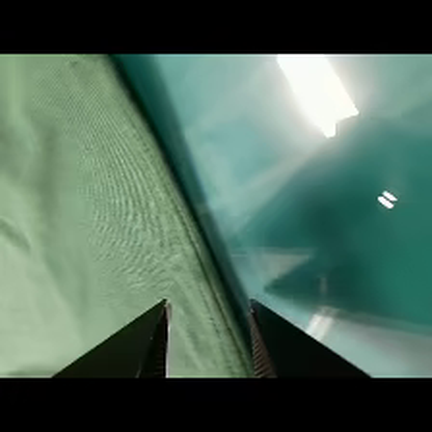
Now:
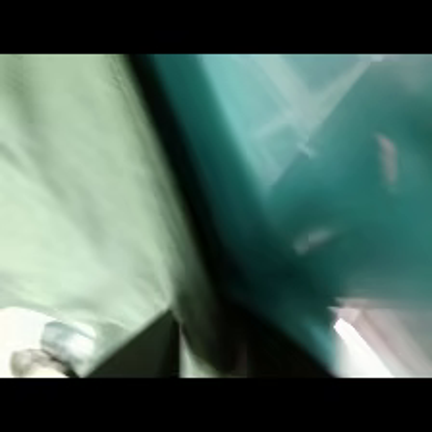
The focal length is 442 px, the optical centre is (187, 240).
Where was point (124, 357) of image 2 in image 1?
on the gripper
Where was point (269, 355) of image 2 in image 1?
on the gripper
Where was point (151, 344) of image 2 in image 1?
on the gripper
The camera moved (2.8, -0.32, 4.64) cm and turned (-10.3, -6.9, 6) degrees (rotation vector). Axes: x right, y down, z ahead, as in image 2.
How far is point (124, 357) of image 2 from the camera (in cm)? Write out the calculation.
Same point in image 1: it moves with the camera, so can't triangulate
Depth by eye ~ 11.6 cm
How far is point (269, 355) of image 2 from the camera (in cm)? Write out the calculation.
Same point in image 1: it moves with the camera, so can't triangulate
Depth by eye ~ 11.7 cm
